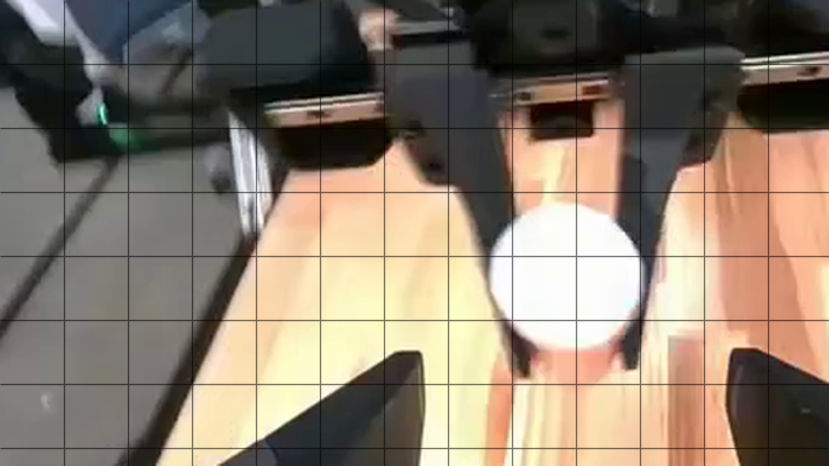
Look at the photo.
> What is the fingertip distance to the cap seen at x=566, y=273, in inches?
0.9 in
